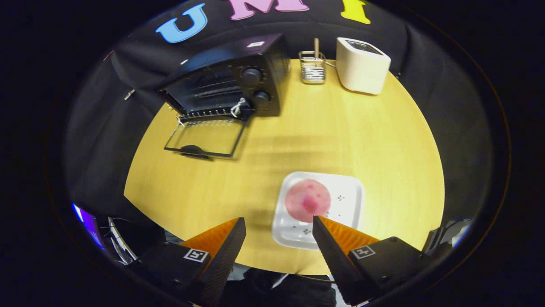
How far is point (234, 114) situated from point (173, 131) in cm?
33.2

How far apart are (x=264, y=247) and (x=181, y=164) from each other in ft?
1.13

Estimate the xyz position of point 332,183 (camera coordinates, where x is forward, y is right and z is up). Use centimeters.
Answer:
(25.2, 11.2, -6.4)

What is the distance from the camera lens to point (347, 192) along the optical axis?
23.8cm

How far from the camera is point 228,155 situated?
309 mm

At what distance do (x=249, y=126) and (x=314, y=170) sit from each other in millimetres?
207

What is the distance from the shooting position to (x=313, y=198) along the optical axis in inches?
9.48

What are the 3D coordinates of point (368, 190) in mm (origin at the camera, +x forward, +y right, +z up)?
(232, 187, -80)

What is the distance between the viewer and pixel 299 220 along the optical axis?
0.23m

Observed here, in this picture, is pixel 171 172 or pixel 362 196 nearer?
pixel 362 196

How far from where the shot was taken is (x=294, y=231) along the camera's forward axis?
0.23 meters

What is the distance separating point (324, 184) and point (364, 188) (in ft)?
0.28

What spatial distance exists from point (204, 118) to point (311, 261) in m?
0.48

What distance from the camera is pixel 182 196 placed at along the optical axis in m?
0.33

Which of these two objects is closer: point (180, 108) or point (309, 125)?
point (309, 125)

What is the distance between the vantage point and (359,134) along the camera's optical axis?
28.5 centimetres

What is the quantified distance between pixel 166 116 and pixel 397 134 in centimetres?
88.2

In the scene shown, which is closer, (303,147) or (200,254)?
(200,254)

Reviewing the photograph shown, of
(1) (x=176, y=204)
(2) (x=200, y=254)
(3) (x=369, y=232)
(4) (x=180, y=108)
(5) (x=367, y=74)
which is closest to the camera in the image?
(2) (x=200, y=254)

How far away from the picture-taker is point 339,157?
27.6 centimetres

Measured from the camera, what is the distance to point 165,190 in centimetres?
35.5

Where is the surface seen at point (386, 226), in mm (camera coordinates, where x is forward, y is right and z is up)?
(187, 225, -163)

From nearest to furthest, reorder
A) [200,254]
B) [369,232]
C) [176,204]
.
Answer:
1. [200,254]
2. [369,232]
3. [176,204]
